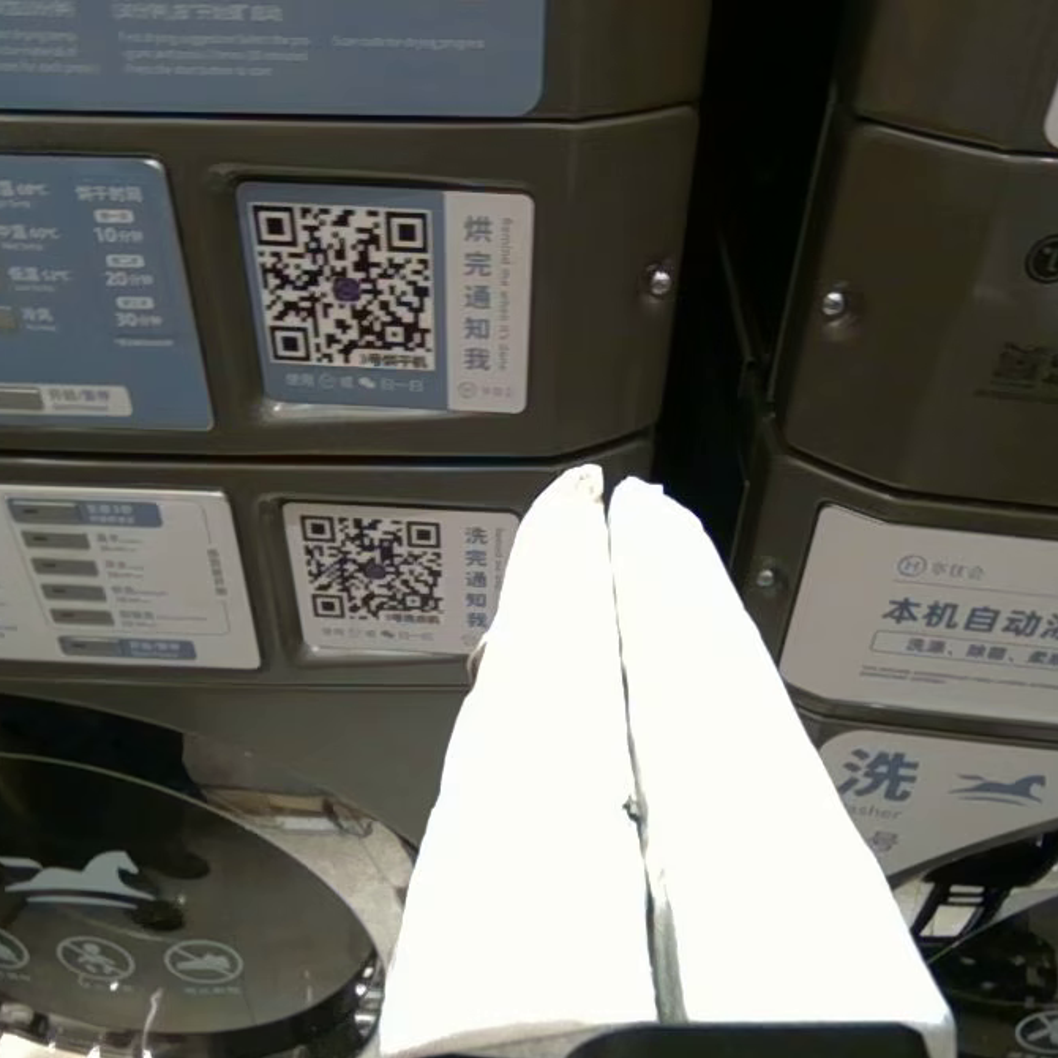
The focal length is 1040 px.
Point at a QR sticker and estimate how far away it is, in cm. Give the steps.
Pixel: (345, 255)
Edges: (259, 284), (432, 288)
Span in the image = √((432 - 259)² + (288 - 284)²) = 173 px
Actual span ≈ 6.1 cm
Distance from the camera = focal length × actual span / span in the image = 1040 × 6.1 / 173 = 36.7 cm
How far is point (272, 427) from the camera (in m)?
0.401
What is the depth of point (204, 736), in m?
0.525
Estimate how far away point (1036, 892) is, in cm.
57.6
